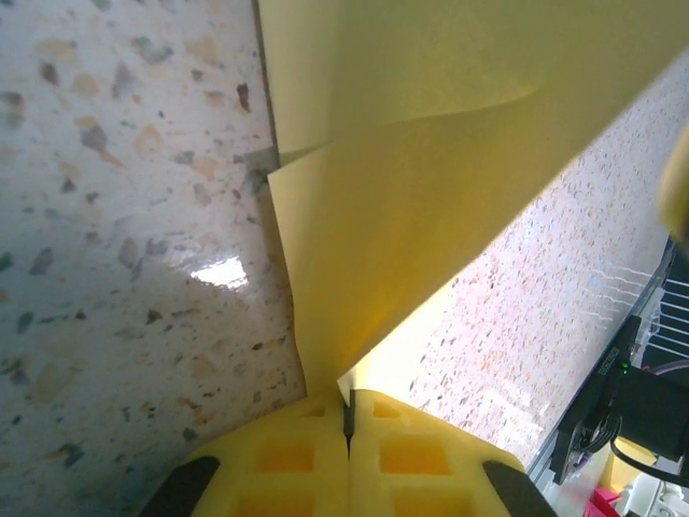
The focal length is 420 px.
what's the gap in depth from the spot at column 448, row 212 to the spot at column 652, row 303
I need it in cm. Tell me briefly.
44.9 centimeters behind.
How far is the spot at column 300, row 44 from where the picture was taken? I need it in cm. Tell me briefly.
Looks like 6.2 centimeters.
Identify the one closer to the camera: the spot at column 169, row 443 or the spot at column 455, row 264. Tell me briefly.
Should be the spot at column 169, row 443.
